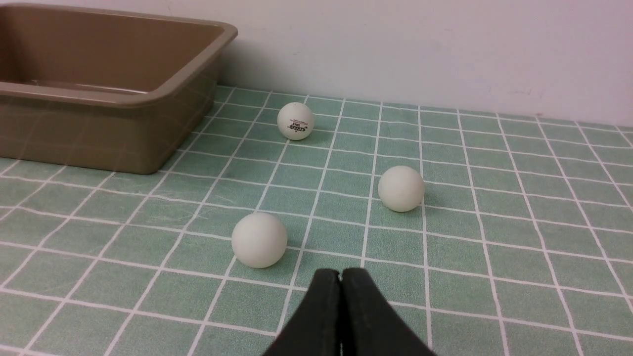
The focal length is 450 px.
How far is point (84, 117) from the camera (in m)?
0.38
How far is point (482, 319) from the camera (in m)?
0.31
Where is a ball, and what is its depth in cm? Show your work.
Location: (401, 183)
Endpoints: (378, 185), (424, 192)
Apparent size = sqrt((424 - 378)^2 + (192 - 185)^2) = 47 px
True size: about 3.9 cm
Depth = focal length * true size / apparent size = 450 * 3.9 / 47 = 37.3 cm
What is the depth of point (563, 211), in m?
0.42
